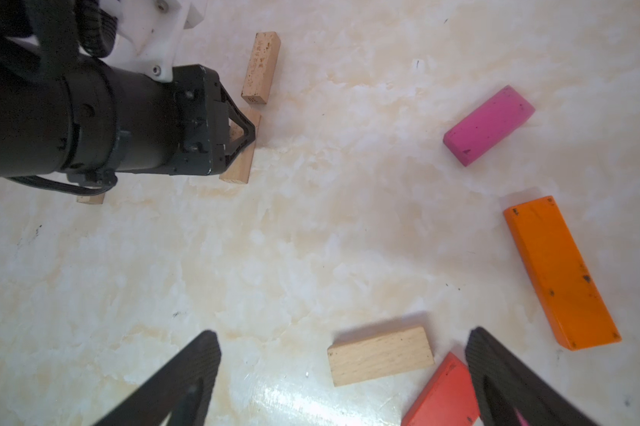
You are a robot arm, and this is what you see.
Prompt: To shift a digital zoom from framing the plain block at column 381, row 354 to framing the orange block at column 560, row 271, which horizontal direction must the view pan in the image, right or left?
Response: Right

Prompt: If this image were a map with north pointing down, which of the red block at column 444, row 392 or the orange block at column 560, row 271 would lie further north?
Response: The red block

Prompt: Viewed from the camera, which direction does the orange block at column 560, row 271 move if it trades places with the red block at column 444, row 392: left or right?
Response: Left

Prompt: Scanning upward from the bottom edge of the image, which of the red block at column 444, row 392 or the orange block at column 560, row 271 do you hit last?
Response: The orange block

